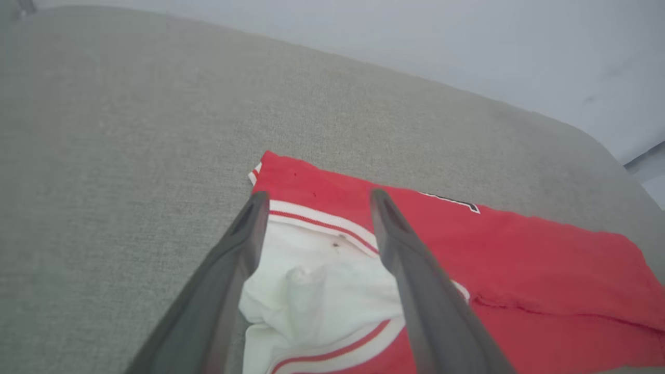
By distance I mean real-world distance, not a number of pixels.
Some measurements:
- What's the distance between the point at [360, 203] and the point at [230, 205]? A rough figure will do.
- About 11 cm.
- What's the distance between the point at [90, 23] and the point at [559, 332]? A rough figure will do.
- About 61 cm.
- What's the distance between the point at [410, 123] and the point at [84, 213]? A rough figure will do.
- About 33 cm.
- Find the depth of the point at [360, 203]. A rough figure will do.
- Its depth is about 22 cm.
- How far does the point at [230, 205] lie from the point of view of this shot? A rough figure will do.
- 20 cm.
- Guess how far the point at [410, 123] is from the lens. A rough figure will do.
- Maybe 33 cm.
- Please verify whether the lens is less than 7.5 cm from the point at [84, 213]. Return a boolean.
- false
